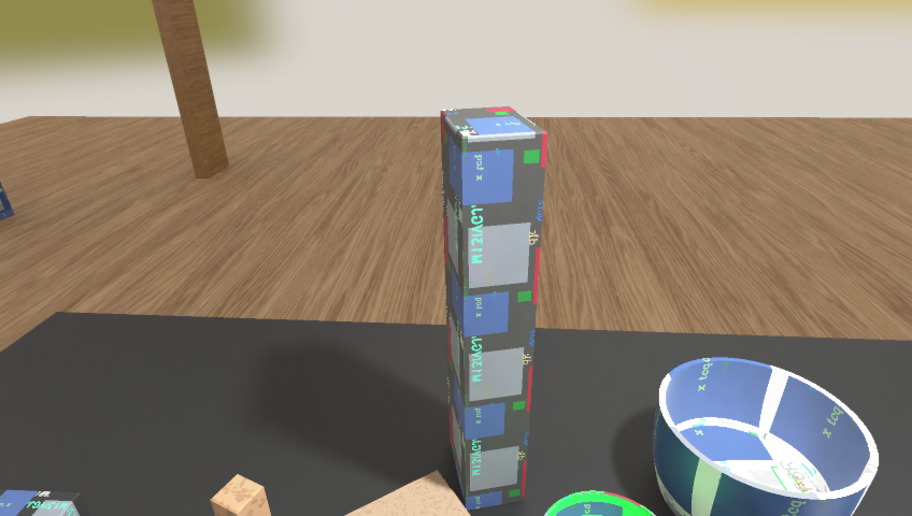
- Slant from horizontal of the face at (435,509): 0 deg
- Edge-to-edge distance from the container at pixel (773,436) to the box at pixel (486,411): 7 cm
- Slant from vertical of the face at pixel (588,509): 12 deg
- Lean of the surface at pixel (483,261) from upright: 0 deg
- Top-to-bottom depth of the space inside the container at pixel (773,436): 5 cm
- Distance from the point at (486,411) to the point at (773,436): 19 cm
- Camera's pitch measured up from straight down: 63 deg
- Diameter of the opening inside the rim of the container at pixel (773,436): 9 cm
